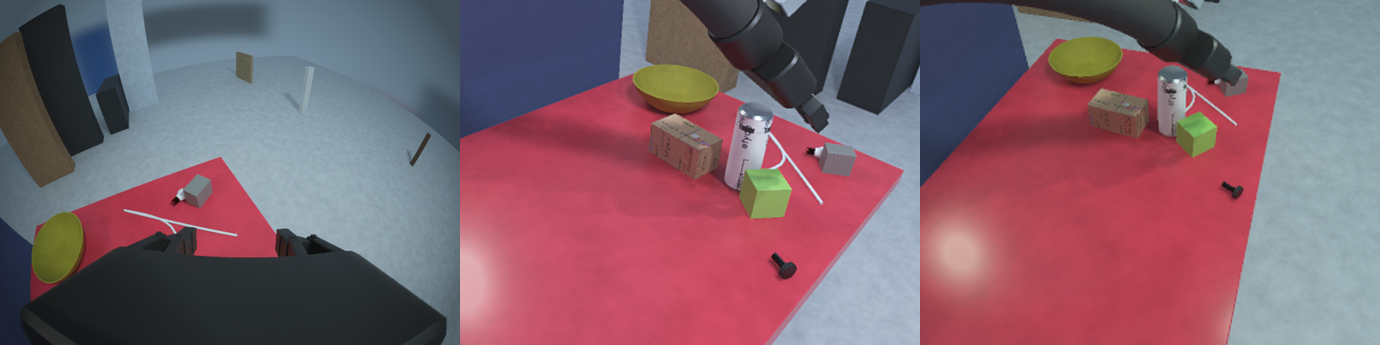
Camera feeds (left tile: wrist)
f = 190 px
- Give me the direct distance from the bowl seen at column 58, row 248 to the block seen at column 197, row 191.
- 36.7 centimeters
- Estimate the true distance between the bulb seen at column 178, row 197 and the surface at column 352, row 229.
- 114.1 centimeters
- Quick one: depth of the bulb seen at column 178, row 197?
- 37.7 centimeters
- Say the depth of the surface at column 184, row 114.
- 209.3 centimeters
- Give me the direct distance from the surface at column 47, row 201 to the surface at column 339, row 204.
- 249.6 centimeters
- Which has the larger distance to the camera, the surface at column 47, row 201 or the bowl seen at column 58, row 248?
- the surface at column 47, row 201
